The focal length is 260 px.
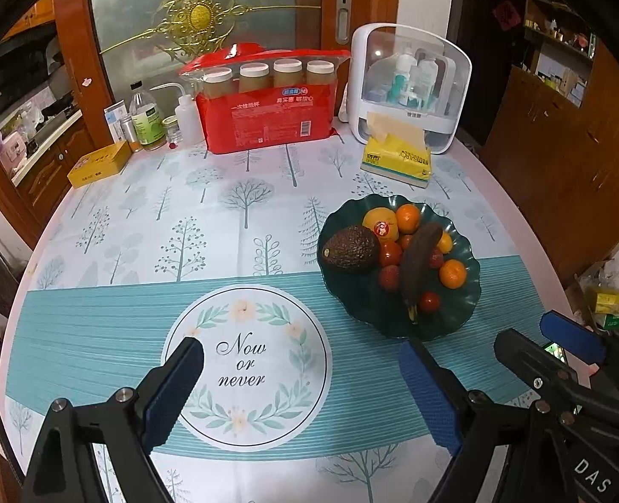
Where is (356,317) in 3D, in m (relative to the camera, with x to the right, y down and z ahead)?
(0.051, 0.072, 0.276)

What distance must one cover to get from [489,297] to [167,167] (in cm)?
66.4

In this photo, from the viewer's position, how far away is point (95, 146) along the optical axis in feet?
1.893

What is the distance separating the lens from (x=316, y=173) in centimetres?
47.8

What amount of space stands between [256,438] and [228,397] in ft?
0.178

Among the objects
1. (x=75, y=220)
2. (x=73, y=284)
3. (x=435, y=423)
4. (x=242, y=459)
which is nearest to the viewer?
(x=435, y=423)

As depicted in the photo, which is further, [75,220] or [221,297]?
[75,220]

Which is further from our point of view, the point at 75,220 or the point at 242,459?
the point at 75,220

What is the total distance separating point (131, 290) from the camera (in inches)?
12.31

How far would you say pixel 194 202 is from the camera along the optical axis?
16.72 inches

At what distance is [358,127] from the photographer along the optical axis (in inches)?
20.52

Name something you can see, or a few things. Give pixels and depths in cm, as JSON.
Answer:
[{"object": "dark green scalloped plate", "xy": [467, 294], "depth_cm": 30.4}, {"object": "yellow box", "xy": [97, 164], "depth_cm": 46.6}, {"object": "dark brown banana", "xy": [417, 264], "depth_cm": 28.4}, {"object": "avocado", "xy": [351, 248], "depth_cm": 29.9}, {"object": "yellow tissue pack", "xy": [397, 160], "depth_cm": 44.6}, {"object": "sticker", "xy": [380, 225], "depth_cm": 33.4}]

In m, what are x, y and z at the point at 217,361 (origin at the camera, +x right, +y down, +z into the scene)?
(-0.104, 0.124, 0.264)

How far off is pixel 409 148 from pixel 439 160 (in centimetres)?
15.8

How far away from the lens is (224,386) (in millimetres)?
247

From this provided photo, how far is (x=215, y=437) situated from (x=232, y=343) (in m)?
0.113

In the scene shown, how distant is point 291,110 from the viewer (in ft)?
1.551

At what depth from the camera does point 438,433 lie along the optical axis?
0.211 feet
